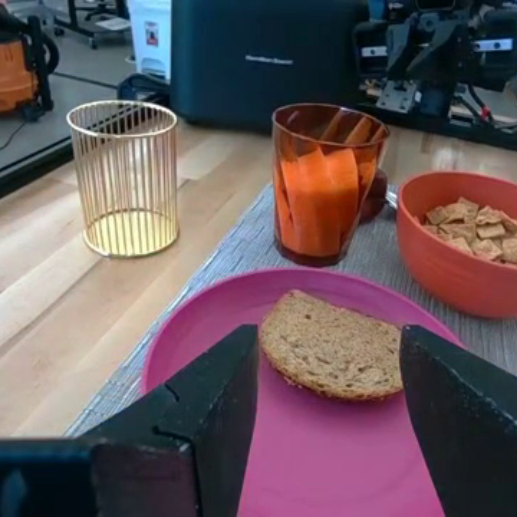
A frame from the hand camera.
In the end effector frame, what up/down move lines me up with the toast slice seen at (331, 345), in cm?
down by 8.8
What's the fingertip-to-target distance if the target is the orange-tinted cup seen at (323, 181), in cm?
23.7
